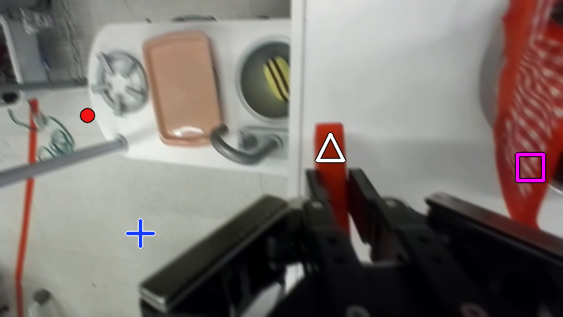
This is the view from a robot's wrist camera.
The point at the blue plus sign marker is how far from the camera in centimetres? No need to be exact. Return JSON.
{"estimate_cm": 147}
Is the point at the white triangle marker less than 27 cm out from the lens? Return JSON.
{"estimate": true}
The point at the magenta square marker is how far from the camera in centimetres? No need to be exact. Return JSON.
{"estimate_cm": 14}
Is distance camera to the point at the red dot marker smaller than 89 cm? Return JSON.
{"estimate": false}
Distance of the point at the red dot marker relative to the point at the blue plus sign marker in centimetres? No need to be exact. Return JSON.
{"estimate_cm": 57}
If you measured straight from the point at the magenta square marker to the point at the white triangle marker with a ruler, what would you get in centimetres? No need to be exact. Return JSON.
{"estimate_cm": 9}
